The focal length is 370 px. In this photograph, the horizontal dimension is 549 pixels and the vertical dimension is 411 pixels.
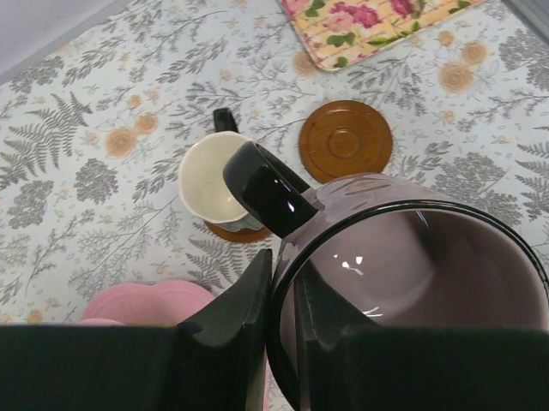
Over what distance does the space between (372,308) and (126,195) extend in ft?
1.250

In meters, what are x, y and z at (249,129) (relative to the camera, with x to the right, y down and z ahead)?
(-0.031, -0.094, 0.461)

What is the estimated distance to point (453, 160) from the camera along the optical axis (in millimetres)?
418

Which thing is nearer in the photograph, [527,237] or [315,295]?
[315,295]

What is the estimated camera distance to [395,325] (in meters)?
0.162

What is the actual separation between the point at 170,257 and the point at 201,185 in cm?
14.4

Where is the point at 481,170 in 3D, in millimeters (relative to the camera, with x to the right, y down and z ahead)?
(238, -40, 411)

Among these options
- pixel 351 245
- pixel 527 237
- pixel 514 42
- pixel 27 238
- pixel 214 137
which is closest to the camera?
pixel 351 245

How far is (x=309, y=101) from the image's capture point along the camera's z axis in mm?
458

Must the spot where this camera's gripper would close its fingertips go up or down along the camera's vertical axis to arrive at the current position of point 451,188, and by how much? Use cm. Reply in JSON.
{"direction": "up", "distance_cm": 3.9}

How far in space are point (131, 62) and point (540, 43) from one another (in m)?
0.523

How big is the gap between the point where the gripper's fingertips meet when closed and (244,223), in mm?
227

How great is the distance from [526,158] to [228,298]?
44.0 cm

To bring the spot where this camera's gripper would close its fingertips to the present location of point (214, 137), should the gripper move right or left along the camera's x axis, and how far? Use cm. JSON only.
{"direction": "left", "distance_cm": 5.8}

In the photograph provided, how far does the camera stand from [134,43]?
513 mm

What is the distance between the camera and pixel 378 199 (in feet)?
0.358

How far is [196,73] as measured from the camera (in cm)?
48.9

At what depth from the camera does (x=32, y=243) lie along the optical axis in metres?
0.470

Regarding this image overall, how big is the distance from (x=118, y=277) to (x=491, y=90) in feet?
1.636

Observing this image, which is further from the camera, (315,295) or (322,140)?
(322,140)

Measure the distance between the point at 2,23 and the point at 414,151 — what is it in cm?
54.7

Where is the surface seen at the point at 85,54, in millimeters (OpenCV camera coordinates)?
(-262, -210, 520)

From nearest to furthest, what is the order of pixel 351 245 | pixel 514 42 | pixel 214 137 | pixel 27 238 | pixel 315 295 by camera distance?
1. pixel 315 295
2. pixel 351 245
3. pixel 214 137
4. pixel 514 42
5. pixel 27 238

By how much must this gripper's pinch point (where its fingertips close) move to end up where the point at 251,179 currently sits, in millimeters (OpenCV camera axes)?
(-11, -28, -39)

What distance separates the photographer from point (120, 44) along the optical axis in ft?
1.692

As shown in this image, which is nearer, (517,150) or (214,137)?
(214,137)

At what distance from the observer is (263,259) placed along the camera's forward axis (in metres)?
0.128
